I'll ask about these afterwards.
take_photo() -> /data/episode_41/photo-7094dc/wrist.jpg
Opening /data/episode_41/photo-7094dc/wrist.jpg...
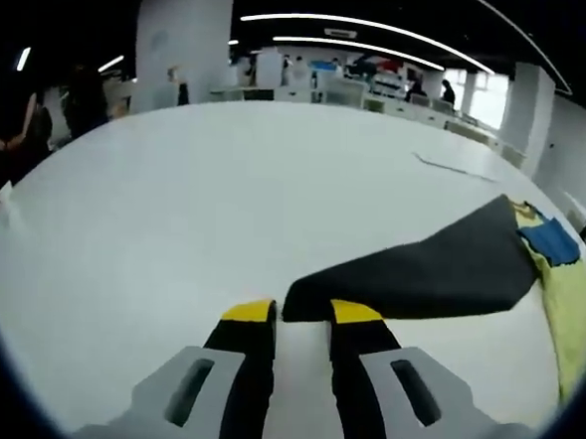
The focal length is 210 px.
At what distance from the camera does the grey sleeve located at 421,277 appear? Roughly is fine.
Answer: 5 inches
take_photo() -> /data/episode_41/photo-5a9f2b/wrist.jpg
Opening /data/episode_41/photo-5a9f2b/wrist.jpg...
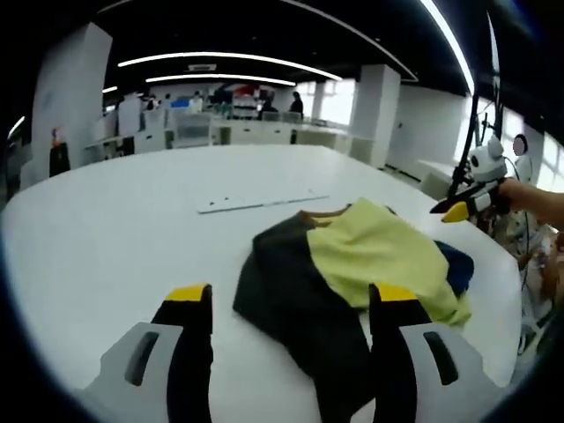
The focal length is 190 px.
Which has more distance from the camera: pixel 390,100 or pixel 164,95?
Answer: Pixel 164,95
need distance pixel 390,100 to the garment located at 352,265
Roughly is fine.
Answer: 190 inches
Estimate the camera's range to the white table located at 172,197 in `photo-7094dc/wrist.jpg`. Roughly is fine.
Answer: 9 inches
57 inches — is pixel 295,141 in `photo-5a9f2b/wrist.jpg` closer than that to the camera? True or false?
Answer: False
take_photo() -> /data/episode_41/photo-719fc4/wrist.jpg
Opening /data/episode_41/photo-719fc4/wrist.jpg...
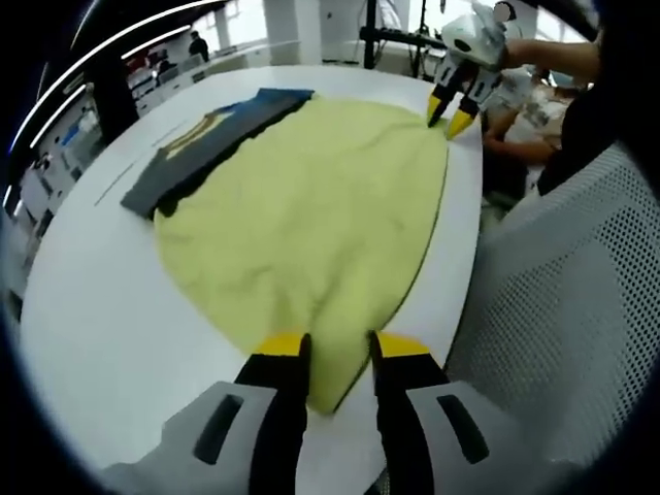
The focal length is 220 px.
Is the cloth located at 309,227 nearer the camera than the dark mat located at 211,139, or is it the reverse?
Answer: The cloth
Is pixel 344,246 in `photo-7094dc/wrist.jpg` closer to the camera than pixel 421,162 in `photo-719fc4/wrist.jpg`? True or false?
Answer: True
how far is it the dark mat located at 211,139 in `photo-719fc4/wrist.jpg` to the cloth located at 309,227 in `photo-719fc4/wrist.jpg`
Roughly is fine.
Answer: 9 inches
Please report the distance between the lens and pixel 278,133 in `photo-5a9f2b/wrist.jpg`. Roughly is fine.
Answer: 89 inches
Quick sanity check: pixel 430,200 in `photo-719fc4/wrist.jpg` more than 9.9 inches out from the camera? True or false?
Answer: False
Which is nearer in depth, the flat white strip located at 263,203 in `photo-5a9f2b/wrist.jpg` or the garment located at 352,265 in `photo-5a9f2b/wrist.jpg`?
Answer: The garment
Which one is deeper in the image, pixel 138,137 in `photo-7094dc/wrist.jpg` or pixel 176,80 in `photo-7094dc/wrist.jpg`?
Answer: Pixel 176,80 in `photo-7094dc/wrist.jpg`
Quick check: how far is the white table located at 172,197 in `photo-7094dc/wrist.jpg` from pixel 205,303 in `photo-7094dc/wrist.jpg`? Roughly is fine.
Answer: 6 inches
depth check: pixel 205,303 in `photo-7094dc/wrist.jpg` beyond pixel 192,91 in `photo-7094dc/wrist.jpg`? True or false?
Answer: False
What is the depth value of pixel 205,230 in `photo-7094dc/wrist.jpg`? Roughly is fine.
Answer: 7 inches
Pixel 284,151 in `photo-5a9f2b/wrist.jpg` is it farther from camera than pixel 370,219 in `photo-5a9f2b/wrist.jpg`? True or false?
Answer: True
